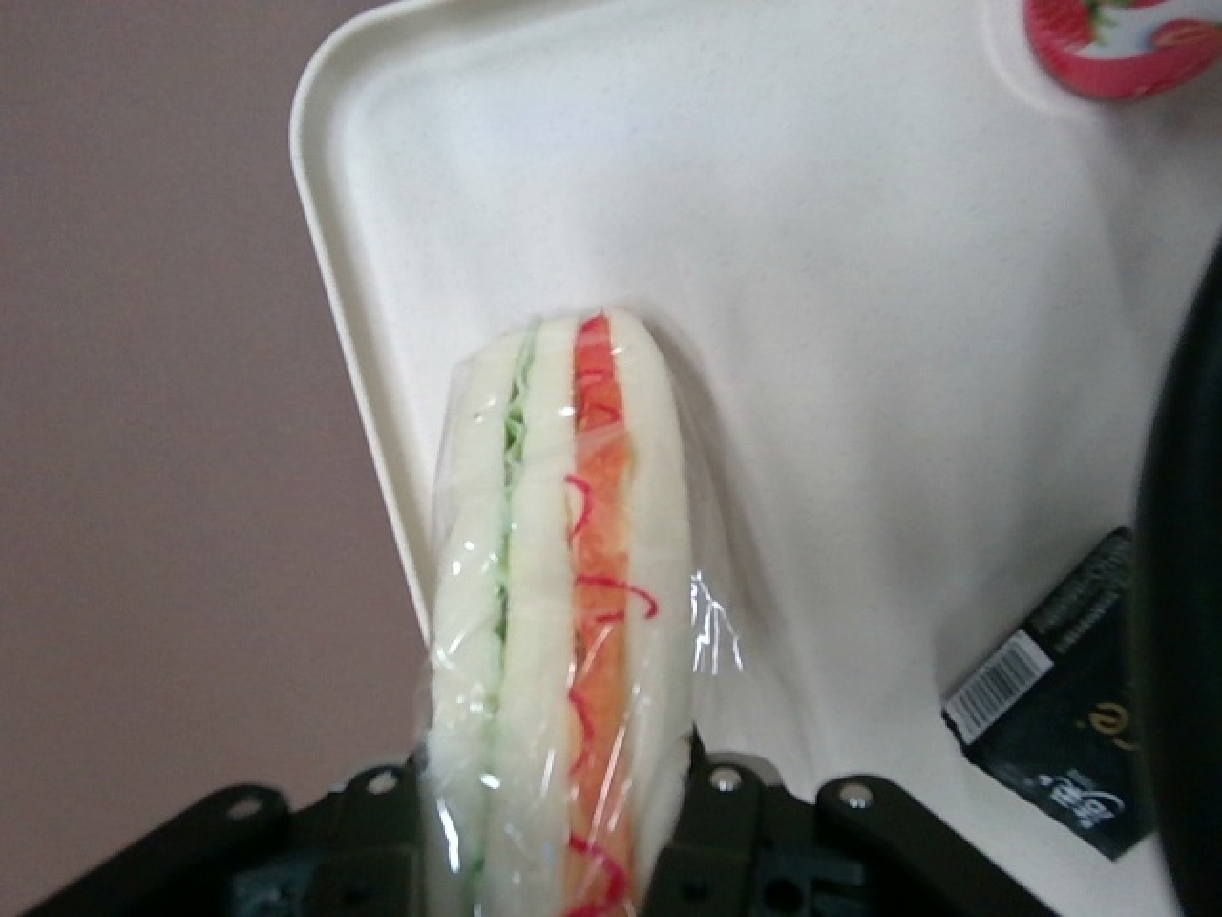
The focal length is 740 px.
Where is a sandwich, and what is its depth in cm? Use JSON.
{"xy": [552, 650], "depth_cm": 12.9}
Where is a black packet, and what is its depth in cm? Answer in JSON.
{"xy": [1049, 698], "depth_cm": 18.9}
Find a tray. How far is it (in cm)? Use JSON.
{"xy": [860, 323], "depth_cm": 20.1}
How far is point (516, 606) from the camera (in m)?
0.136
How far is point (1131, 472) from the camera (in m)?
0.200
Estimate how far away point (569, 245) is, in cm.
20.6
